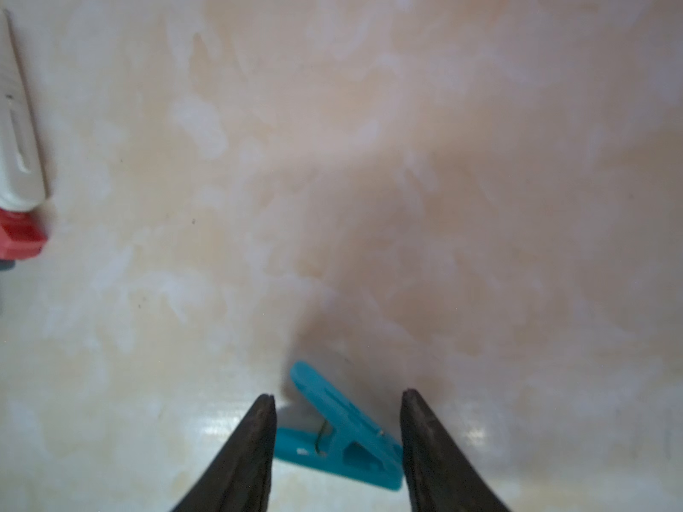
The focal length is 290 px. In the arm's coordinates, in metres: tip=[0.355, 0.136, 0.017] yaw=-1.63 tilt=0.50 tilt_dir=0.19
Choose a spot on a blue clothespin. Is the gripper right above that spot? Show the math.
Blue clothespin: at (358, 452)
Spot straight below the gripper: (343, 410)
Gap right in the image: about 0.005 m
Gap up in the image: about -0.015 m
Image right, in the arm's axes = (cos(yaw), sin(yaw)) = (cos(-1.63), sin(-1.63)) = (-0.059, -0.998)
Image up, in the arm's axes = (-sin(yaw), cos(yaw)) = (0.998, -0.059)
Move = gap right * image right + gap up * image up = 0.005 * (-0.059, -0.998) + (-0.015) * (0.998, -0.059) = (-0.015, -0.004) m
Target = tip + move = (0.355, 0.136) + (-0.015, -0.004) = (0.340, 0.132) m
Distance to move = sqrt((-0.015)^2 + (-0.004)^2) = 0.016 m
Lined up (within 0.02 m)? 0.016 < 0.02, so yes
